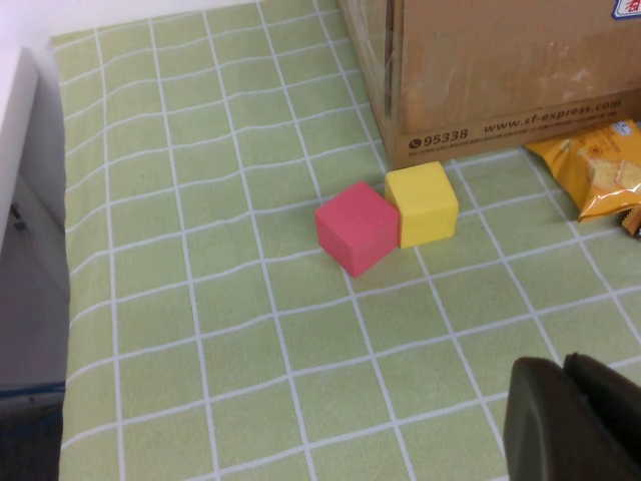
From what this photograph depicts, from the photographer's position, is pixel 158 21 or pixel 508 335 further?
pixel 158 21

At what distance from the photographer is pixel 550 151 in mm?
423

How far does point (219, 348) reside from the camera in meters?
0.372

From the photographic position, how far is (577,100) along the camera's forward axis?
407 millimetres

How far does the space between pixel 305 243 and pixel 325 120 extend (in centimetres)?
12.3

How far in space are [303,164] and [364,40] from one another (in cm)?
10.2

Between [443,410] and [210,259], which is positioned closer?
[443,410]

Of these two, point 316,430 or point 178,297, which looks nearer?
point 316,430

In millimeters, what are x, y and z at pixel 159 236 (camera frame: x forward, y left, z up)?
(429, 112, 8)

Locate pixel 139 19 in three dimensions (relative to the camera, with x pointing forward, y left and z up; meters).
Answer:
(0.590, 0.172, 0.222)

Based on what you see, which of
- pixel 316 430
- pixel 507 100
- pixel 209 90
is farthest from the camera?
pixel 209 90

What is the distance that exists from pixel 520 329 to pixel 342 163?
0.178m

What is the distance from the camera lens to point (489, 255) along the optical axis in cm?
39.5

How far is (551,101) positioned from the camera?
403 mm

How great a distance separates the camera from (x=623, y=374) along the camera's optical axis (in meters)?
0.341

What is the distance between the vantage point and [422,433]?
0.331 metres

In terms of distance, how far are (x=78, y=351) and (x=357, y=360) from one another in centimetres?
17.6

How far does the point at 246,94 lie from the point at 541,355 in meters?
0.314

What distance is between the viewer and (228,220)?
432 mm

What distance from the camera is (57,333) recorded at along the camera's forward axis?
950mm

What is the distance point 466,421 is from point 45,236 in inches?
22.18

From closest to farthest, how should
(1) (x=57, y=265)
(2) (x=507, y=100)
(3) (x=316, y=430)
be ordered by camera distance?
(3) (x=316, y=430) < (2) (x=507, y=100) < (1) (x=57, y=265)

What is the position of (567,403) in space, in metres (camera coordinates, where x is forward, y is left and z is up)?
(0.091, -0.037, -0.023)
